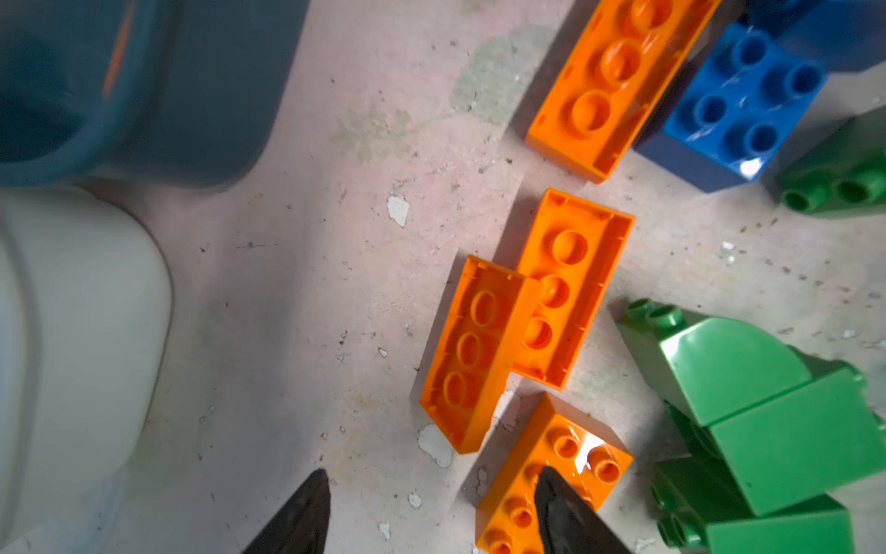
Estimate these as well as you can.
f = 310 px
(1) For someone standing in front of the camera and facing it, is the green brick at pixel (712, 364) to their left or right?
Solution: left
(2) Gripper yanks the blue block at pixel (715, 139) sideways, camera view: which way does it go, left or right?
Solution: left
